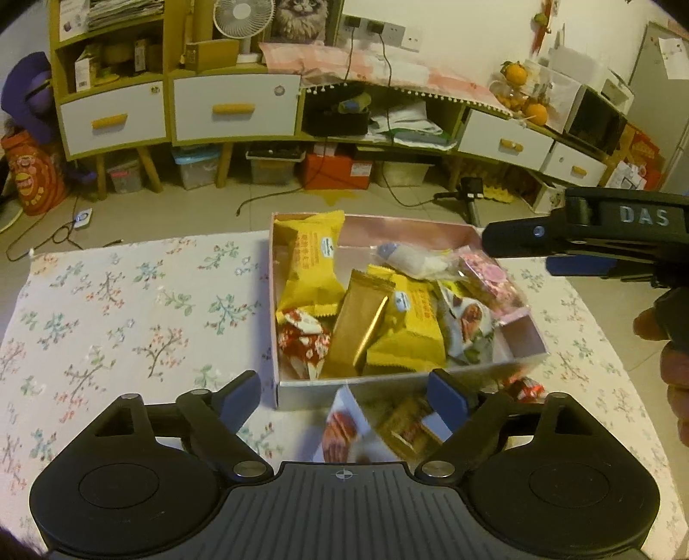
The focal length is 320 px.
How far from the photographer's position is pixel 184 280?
0.999 ft

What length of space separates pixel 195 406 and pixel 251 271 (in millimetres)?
255

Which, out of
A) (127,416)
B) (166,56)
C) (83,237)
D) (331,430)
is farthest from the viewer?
(83,237)

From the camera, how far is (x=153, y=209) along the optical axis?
85.5 cm

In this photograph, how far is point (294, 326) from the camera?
0.798 ft

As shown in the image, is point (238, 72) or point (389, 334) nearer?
point (389, 334)

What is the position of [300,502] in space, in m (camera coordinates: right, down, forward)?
(-0.009, 0.038, 0.051)

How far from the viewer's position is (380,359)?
24.5 cm

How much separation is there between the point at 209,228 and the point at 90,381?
70.3cm

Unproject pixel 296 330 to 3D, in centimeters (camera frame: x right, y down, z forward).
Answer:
(-3.8, 2.4, 24.3)

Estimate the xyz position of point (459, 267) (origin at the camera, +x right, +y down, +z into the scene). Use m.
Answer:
(0.120, -0.032, 0.326)

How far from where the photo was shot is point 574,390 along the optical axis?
0.955ft

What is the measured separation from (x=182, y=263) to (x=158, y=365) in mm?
124

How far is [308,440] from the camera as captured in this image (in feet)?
0.74

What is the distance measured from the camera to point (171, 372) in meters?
0.24

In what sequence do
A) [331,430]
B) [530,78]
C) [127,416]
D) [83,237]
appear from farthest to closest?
[530,78]
[83,237]
[331,430]
[127,416]

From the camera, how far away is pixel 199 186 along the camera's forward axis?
95.7cm

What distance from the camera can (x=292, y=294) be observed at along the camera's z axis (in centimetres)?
27.5

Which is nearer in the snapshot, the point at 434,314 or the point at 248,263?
the point at 434,314

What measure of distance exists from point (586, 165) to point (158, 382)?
1.70 metres

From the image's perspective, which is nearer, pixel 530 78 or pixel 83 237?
pixel 83 237

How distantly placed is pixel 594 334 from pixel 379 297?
342mm

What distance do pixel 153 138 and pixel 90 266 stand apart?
2.247 ft
